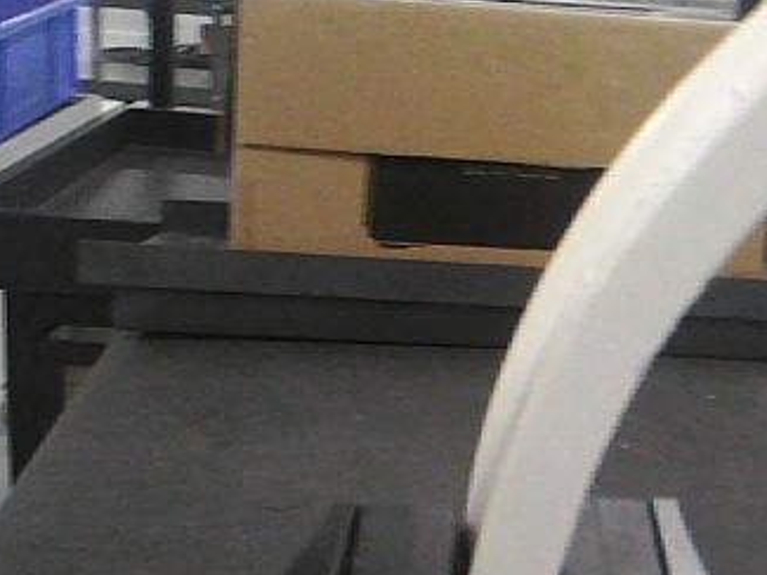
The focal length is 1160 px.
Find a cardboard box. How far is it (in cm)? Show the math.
Pixel: (404, 128)
Endpoints: (470, 259), (486, 5)
Span in the image = sqrt((486 - 470)^2 + (259 - 5)^2) = 255 px
Physical span ≈ 21.1 cm
Distance from the camera = focal length * physical span / span in the image = 1160 * 21.1 / 255 = 96.0 cm
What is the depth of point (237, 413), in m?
0.86
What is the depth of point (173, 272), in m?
0.94
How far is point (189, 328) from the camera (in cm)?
97.2
